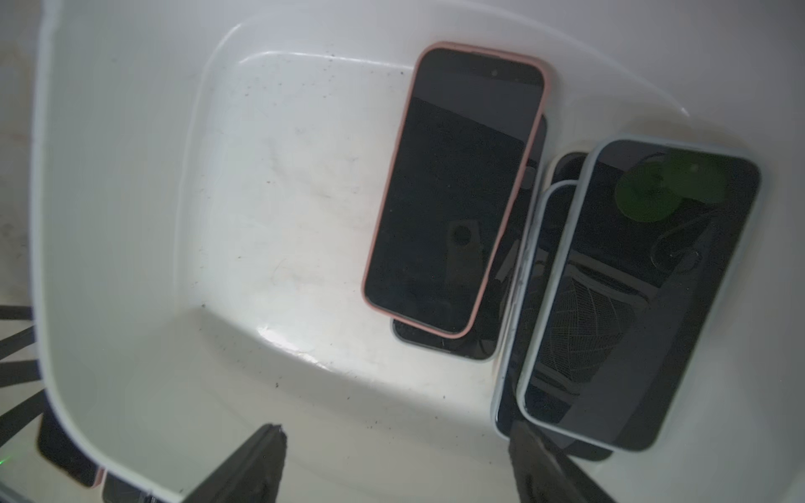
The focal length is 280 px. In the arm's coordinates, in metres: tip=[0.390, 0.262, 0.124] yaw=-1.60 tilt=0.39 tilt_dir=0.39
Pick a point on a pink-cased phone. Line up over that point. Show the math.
Pink-cased phone: pixel (453, 187)
Spot straight below the gripper: (420, 338)
Gap right in the image ≈ 0.017 m
Gap up in the image ≈ 0.082 m
Image right, in the arm's axes = (cos(yaw), sin(yaw)) = (cos(-1.60), sin(-1.60)) = (-0.029, -1.000)
Image up, in the arm's axes = (-sin(yaw), cos(yaw)) = (1.000, -0.029)
Move = gap right × image right + gap up × image up = 0.017 × (-0.029, -1.000) + 0.082 × (1.000, -0.029) = (0.082, -0.019) m
Goal = tip + move = (0.390, 0.262) + (0.082, -0.019) = (0.472, 0.243) m
Distance to move = √(0.082² + (-0.019)²) = 0.084 m
Lined up to begin with (within 0.02 m)? 0.084 ≥ 0.02, so no
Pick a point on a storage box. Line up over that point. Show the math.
Storage box: pixel (109, 261)
Spot straight below the gripper: (420, 338)
Gap right in the image ≈ -0.177 m
Gap up in the image ≈ 0.043 m
Image right, in the arm's axes = (cos(yaw), sin(yaw)) = (cos(-1.60), sin(-1.60)) = (-0.029, -1.000)
Image up, in the arm's axes = (-sin(yaw), cos(yaw)) = (1.000, -0.029)
Move = gap right × image right + gap up × image up = -0.177 × (-0.029, -1.000) + 0.043 × (1.000, -0.029) = (0.048, 0.176) m
Goal = tip + move = (0.390, 0.262) + (0.048, 0.176) = (0.438, 0.438) m
Distance to move = √(0.048² + 0.176²) = 0.182 m
Lined up to begin with (within 0.02 m)? 0.182 ≥ 0.02, so no
